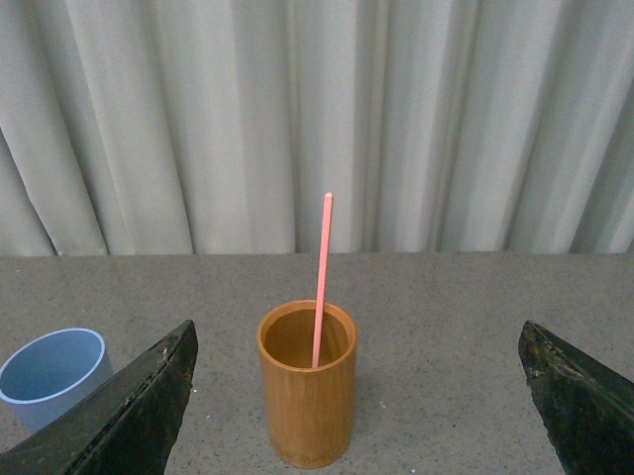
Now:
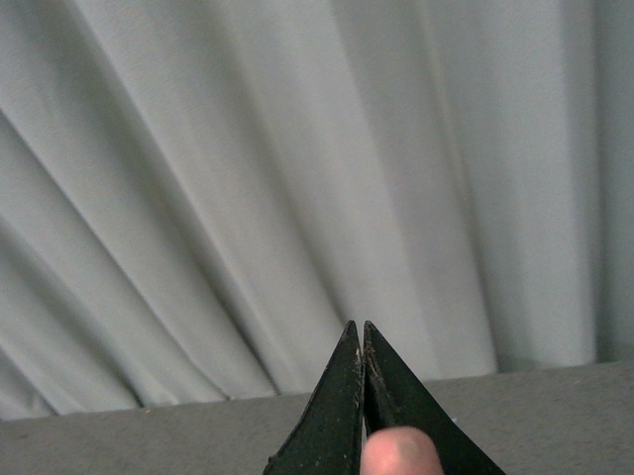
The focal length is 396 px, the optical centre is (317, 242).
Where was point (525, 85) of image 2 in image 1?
[334, 17]
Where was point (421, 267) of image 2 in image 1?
[250, 139]
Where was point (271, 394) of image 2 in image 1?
[102, 252]
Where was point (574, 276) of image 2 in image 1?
[350, 172]
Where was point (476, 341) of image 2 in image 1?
[282, 219]
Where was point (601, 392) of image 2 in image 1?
[355, 262]
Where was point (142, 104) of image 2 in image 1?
out of view
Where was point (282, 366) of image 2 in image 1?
[119, 224]
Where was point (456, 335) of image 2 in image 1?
[267, 209]
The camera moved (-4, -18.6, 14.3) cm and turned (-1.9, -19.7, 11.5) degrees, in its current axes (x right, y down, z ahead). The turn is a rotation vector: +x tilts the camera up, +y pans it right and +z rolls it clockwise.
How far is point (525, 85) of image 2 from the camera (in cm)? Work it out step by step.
Match in image 1: (334, 17)
Lens distortion: small
Without the rotation = (334, 17) rotated by (1.9, 19.7, -11.5) degrees = (427, -27)
Parallax in y = -27 − 85 = -112 px
Pixels from centre = -27 − 242 = -269 px
Depth = (focal length × move down − pixels from centre × move ahead) ÷ parallax = (396 × (-18.6) − (-269) × 14.3) ÷ (-112) = (-7365.6 − (-3846.7)) ÷ (-112) = -3518.9 ÷ (-112) = 31.4 cm
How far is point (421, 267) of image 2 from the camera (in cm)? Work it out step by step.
Match in image 1: (250, 139)
Lens distortion: small
Without the rotation = (250, 139) rotated by (1.9, 19.7, -11.5) degrees = (366, 127)
Parallax in y = 127 − 267 = -140 px
Pixels from centre = 127 − 242 = -115 px
Depth = (focal length × move down − pixels from centre × move ahead) ÷ parallax = (396 × (-18.6) − (-115) × 14.3) ÷ (-140) = (-7365.6 − (-1644.5)) ÷ (-140) = -5721.1 ÷ (-140) = 40.9 cm
